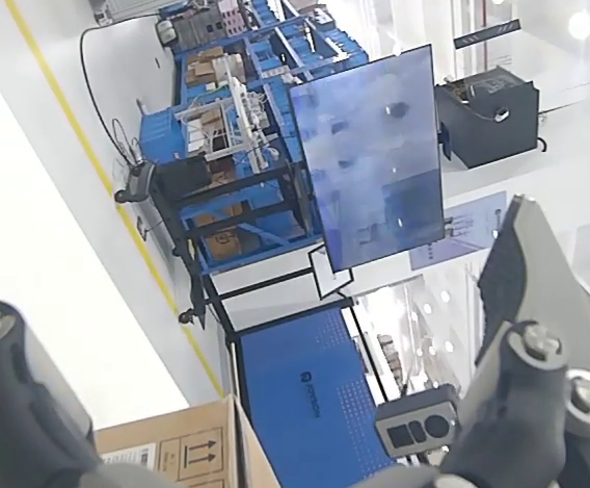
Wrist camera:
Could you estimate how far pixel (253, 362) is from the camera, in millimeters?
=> Pixel (253, 362) sits about 4196 millimeters away.
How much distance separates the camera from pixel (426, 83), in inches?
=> I'd say 107.6 inches.
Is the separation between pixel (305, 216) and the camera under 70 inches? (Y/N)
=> N
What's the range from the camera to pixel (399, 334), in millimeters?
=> Roughly 4891 millimeters from the viewpoint.
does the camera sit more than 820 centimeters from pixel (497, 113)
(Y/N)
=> N
